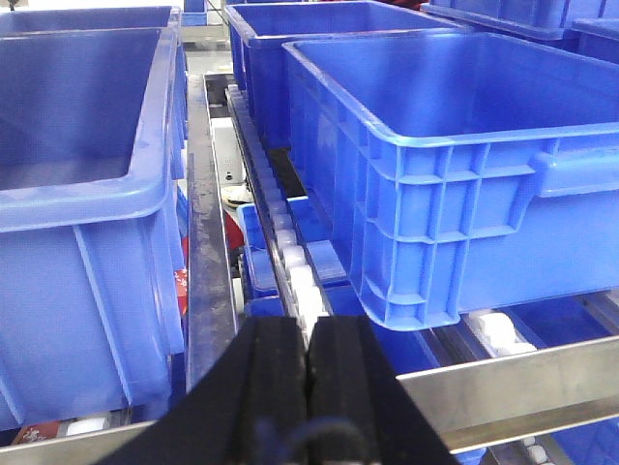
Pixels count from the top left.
1. Tell me the distance from the viewpoint to the surface at x=14, y=394.
293 millimeters.
2. Estimate the distance from the camera to the steel rail at x=514, y=384.
Roughly 344 millimeters.
3. Which is farther away in this picture, the surface at x=226, y=393 or the surface at x=293, y=300?
The surface at x=293, y=300 is more distant.
